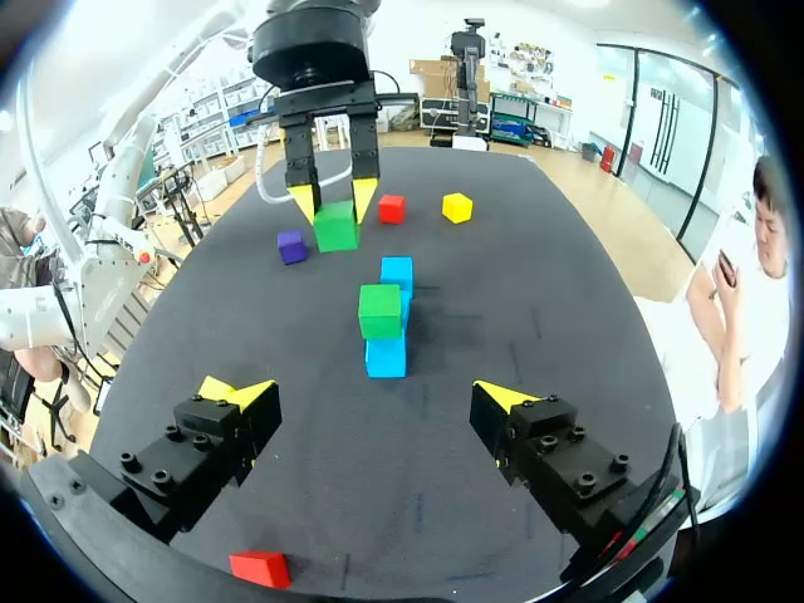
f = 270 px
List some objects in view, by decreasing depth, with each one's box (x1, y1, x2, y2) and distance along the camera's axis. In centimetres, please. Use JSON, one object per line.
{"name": "cardboard box", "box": [422, 75, 490, 103], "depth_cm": 278.1}
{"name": "red cube", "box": [379, 195, 406, 224], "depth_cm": 34.7}
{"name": "yellow cube", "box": [442, 193, 474, 224], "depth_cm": 34.3}
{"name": "purple cube", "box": [278, 230, 308, 265], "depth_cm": 30.3}
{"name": "blue cube", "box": [381, 256, 413, 295], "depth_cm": 25.3}
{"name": "blue cube", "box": [366, 335, 407, 379], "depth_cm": 19.5}

